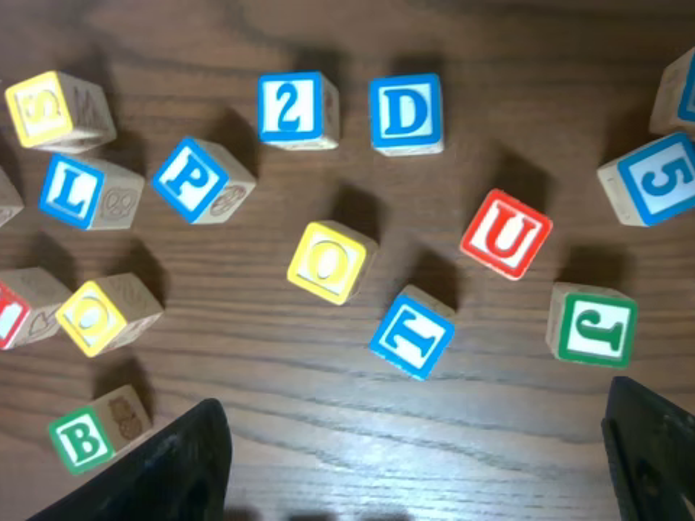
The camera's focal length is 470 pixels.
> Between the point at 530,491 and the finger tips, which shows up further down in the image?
The point at 530,491 is further down in the image.
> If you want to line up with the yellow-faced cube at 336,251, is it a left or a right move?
Left, that's it.
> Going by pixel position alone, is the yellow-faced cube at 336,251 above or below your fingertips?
The yellow-faced cube at 336,251 appears above the fingertips in the picture.
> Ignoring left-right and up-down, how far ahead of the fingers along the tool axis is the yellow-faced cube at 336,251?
The yellow-faced cube at 336,251 is 122 millimetres ahead.
